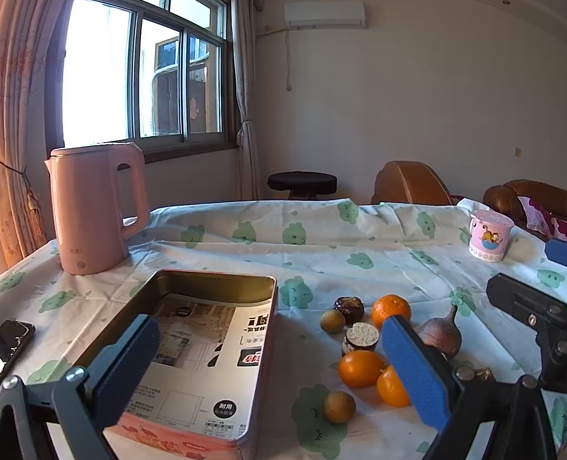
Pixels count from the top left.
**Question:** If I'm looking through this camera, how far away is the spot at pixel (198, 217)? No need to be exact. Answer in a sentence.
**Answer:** In camera coordinates, the spot at pixel (198, 217) has a depth of 20 in.

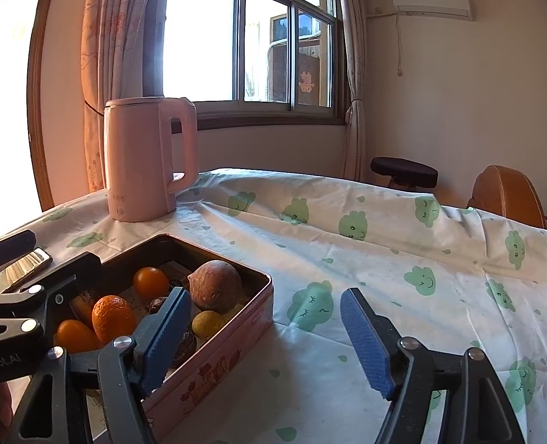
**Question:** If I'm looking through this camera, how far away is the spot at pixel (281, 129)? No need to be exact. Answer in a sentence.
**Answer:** In camera coordinates, the spot at pixel (281, 129) has a depth of 65 in.

